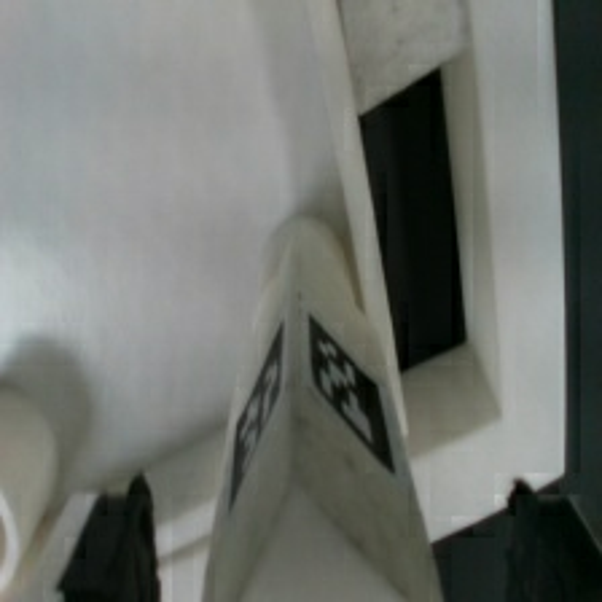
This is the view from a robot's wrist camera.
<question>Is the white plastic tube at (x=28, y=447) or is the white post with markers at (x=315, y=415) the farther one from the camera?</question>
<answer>The white plastic tube</answer>
